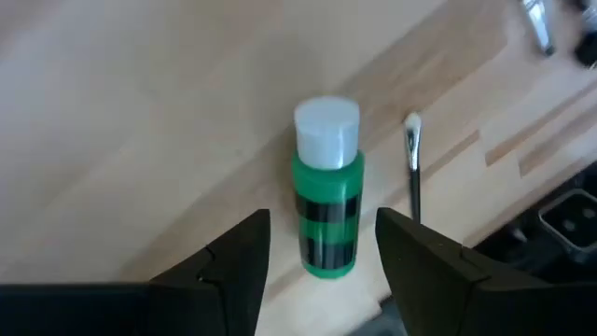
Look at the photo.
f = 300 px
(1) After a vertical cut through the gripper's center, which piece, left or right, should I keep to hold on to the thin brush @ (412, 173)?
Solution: right
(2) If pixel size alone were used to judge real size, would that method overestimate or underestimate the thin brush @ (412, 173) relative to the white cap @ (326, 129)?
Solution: underestimate
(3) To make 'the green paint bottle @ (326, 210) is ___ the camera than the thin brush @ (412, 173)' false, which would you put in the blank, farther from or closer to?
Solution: farther from
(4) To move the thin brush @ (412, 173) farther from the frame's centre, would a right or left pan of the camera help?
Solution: left
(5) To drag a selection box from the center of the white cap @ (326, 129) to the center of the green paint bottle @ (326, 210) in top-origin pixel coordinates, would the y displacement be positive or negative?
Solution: positive
